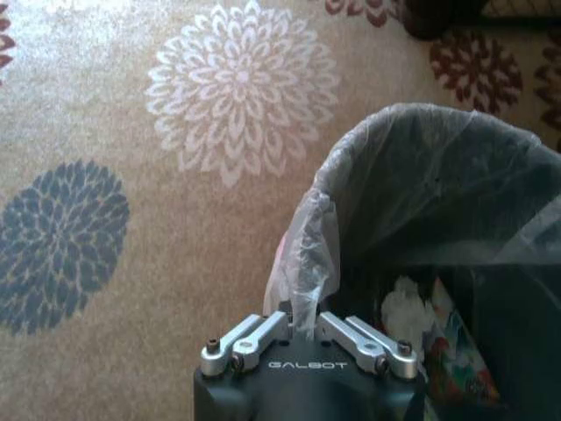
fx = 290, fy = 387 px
Operator: So how far away from us is the surface at [454, 75] in this picture?
A. 982 millimetres B. 2246 millimetres C. 649 millimetres D. 1485 millimetres
Robot: C
Operator: Need depth of the surface at [3, 145] from the camera.
A. 586 millimetres B. 387 millimetres C. 887 millimetres
Robot: A
Operator: What's the z-distance of the surface at [189, 228] from the camera?
A. 294 millimetres B. 522 millimetres
Robot: B
